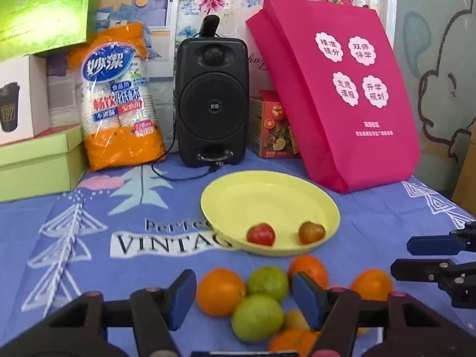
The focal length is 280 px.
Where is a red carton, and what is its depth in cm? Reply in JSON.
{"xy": [271, 139], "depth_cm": 51.5}
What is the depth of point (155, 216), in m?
0.346
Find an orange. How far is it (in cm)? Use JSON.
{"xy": [219, 292], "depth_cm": 21.4}
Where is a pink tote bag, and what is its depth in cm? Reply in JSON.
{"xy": [329, 57], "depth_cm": 45.5}
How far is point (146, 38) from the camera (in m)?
0.448
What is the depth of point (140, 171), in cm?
45.9
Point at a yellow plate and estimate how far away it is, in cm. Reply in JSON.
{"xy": [238, 201], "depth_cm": 39.5}
